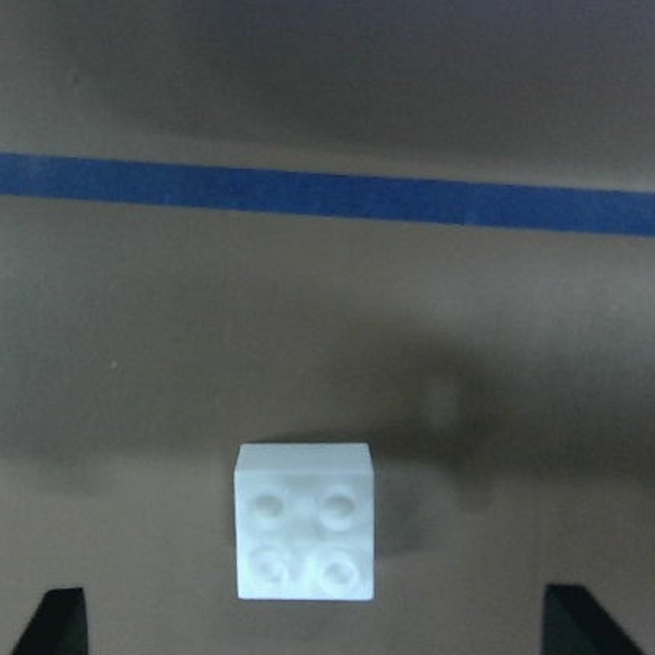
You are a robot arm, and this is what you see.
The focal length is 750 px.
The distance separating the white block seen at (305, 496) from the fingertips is 2 cm.
